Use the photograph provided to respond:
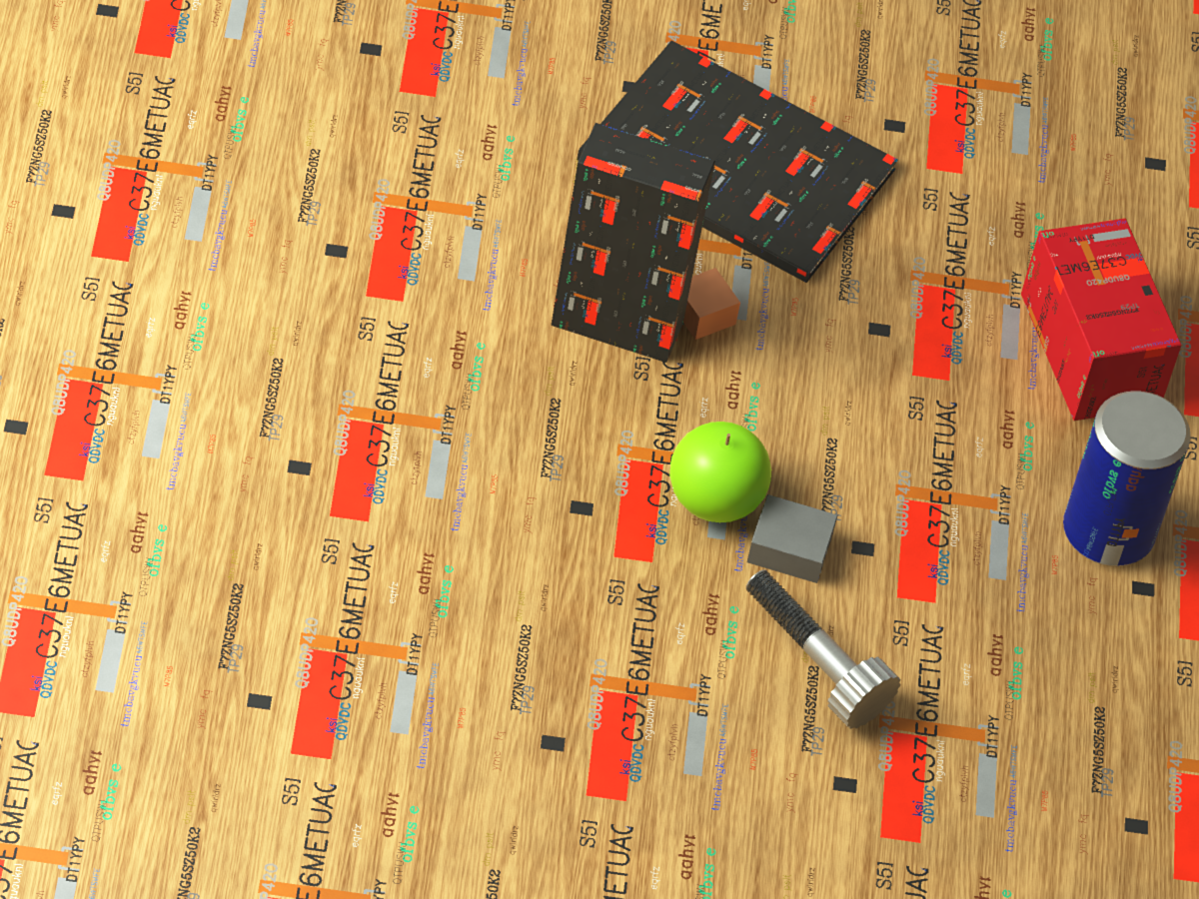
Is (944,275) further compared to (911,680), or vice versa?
(944,275)

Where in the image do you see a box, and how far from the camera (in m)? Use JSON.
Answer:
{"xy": [631, 242], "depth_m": 3.187}

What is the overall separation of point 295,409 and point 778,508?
1.130 ft

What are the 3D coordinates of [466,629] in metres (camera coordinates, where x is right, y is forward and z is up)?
(-0.090, 3.117, -0.122)

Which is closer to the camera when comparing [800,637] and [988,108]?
[800,637]

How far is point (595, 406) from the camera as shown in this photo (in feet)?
10.646

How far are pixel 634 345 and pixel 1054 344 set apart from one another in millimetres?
301

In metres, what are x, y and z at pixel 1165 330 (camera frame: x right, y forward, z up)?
(0.399, 3.249, 0.084)

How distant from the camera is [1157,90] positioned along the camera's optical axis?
137.29 inches

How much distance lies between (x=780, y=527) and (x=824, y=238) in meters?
0.277

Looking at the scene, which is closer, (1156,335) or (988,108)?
(1156,335)

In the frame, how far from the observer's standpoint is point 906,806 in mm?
3070

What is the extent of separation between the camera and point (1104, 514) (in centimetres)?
316.4

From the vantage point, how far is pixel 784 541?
3161 millimetres

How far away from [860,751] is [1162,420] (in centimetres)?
30.8

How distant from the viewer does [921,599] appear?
3175mm

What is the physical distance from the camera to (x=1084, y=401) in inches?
128.61

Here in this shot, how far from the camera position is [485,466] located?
3202 millimetres
